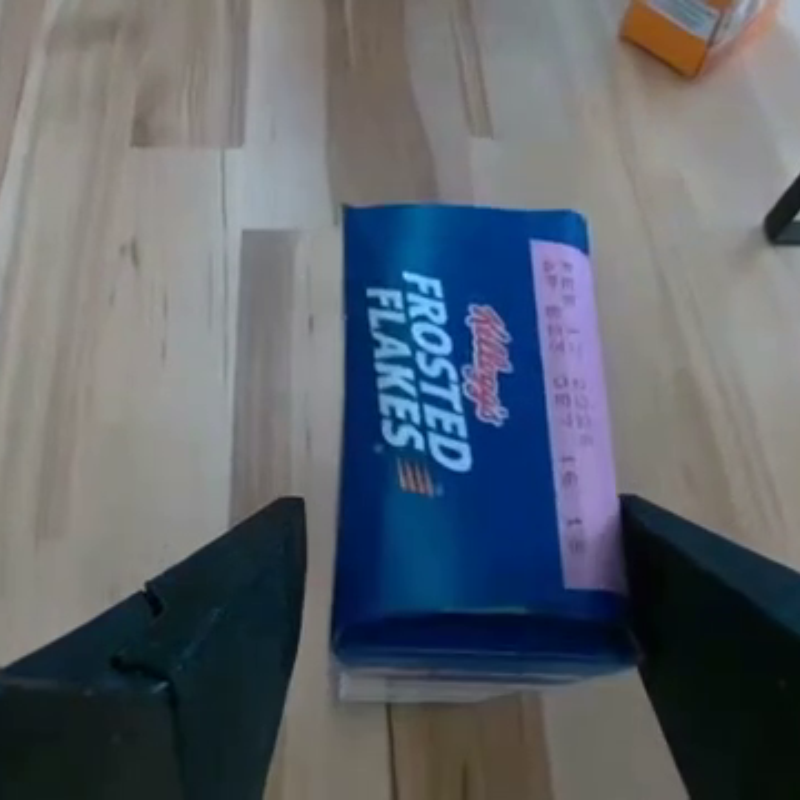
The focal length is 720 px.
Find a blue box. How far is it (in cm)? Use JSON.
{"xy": [481, 612], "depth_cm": 8.8}
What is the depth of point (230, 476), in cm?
22.4
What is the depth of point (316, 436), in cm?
23.2
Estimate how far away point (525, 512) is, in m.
0.093
